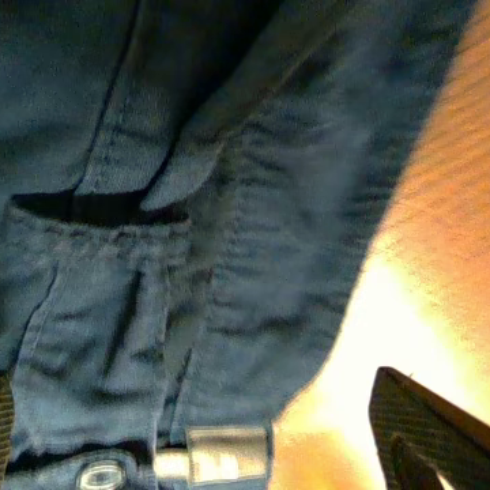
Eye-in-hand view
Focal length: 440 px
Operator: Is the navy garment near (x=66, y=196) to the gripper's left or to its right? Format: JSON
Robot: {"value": "left"}
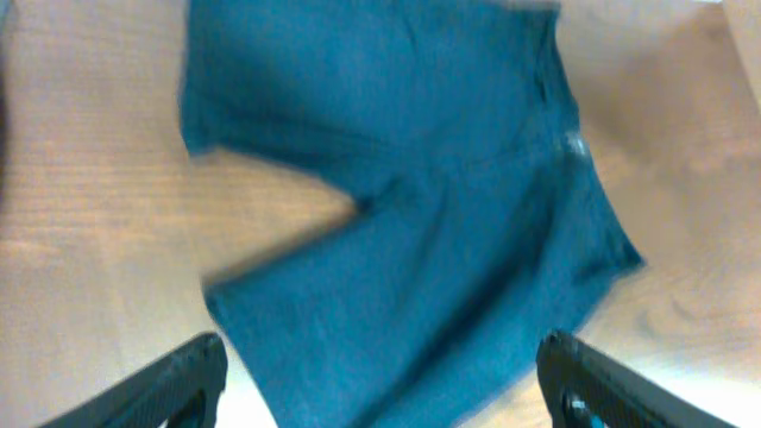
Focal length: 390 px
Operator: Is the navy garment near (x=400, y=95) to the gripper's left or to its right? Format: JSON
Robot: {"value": "right"}
